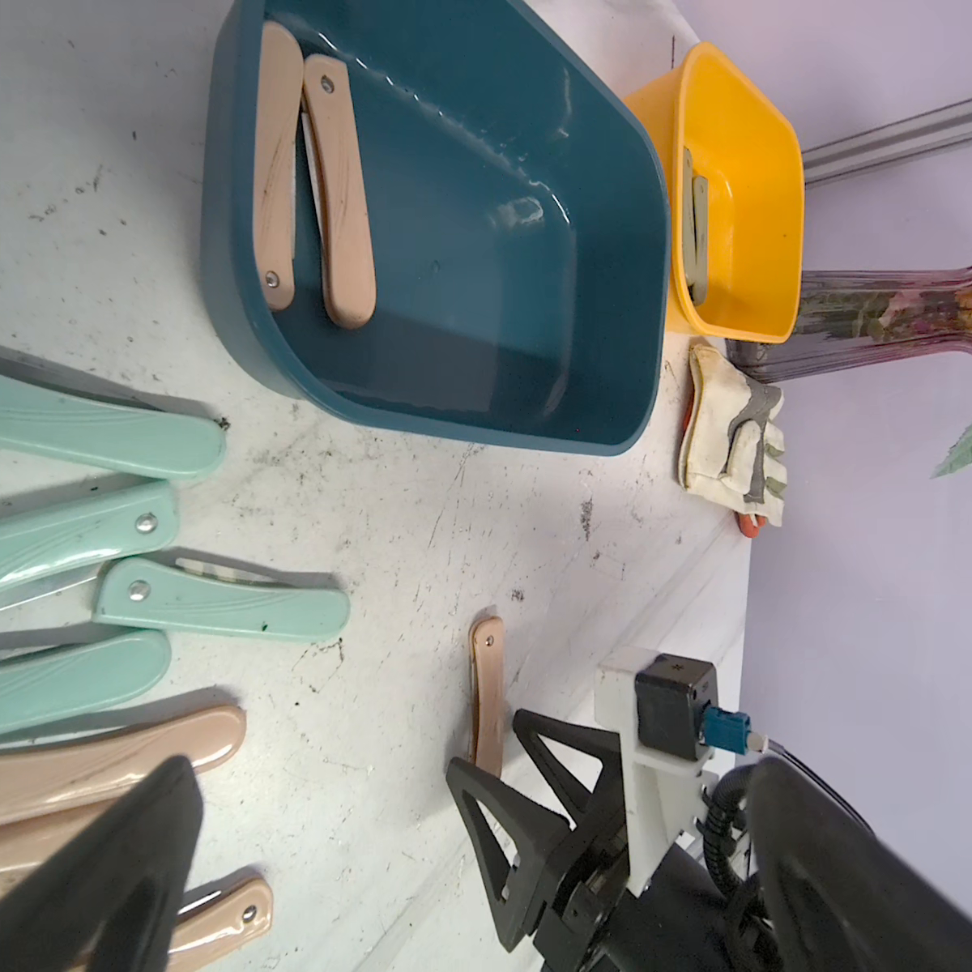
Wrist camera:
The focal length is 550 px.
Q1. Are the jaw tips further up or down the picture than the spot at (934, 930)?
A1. Up

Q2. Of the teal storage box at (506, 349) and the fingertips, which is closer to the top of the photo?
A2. The teal storage box at (506, 349)

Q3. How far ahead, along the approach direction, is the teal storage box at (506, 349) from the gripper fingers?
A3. Approx. 253 mm

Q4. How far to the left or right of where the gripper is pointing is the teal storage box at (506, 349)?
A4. Right: 15 mm

